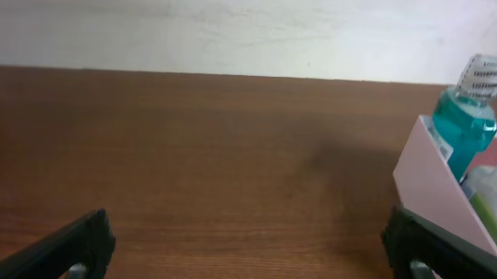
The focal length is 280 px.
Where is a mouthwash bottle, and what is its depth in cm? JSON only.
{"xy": [466, 124], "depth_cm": 25.7}
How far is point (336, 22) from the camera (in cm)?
57.2
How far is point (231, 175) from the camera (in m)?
0.363
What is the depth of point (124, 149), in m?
0.397
